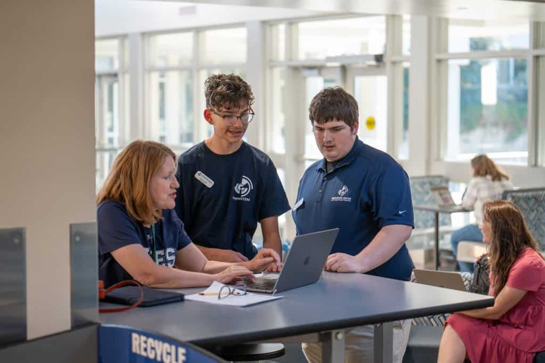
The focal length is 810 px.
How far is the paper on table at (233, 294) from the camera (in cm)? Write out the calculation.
Opposite edges: (184, 298), (282, 296)
Real size: about 32.4 cm
Size in the image = sqrt((282 - 184)^2 + (298 - 296)^2) = 98 px
Depth = focal length * real size / size in the image = 810 * 32.4 / 98 = 267.8 cm
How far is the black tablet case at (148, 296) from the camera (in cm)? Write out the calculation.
Opposite edges: (107, 293), (183, 300)
Real size: about 25.0 cm
Size in the image = sqrt((183 - 107)^2 + (300 - 293)^2) = 76 px
Depth = focal length * real size / size in the image = 810 * 25.0 / 76 = 266.4 cm
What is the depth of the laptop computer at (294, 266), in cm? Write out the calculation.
Opposite edges: (267, 293), (337, 228)
Real size: about 33.9 cm
Size in the image = sqrt((337 - 267)^2 + (293 - 228)^2) = 96 px
Depth = focal length * real size / size in the image = 810 * 33.9 / 96 = 286.0 cm
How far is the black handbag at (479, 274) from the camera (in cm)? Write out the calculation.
Opposite edges: (486, 254), (478, 293)
Real size: about 26.6 cm
Size in the image = sqrt((486 - 478)^2 + (293 - 254)^2) = 40 px
Depth = focal length * real size / size in the image = 810 * 26.6 / 40 = 538.6 cm
